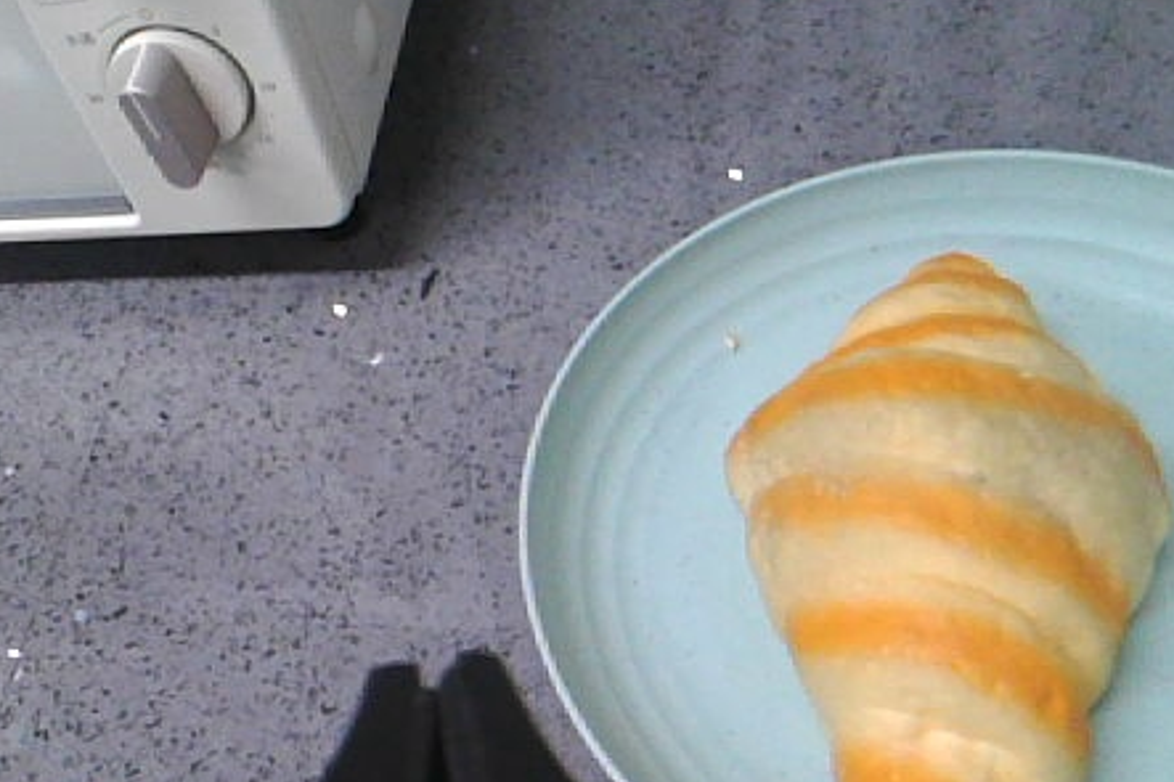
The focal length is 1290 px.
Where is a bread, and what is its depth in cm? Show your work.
Pixel: (958, 510)
Endpoints: (799, 663), (1167, 527)
Size in the image = √((1167 - 799)² + (663 - 527)²) = 392 px
True size ≈ 7.6 cm
Depth = focal length × true size / size in the image = 1290 × 7.6 / 392 = 25.0 cm
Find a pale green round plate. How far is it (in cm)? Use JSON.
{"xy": [1159, 271], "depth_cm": 31.2}
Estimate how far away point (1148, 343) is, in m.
0.306
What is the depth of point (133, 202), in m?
0.361
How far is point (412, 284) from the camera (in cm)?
37.7
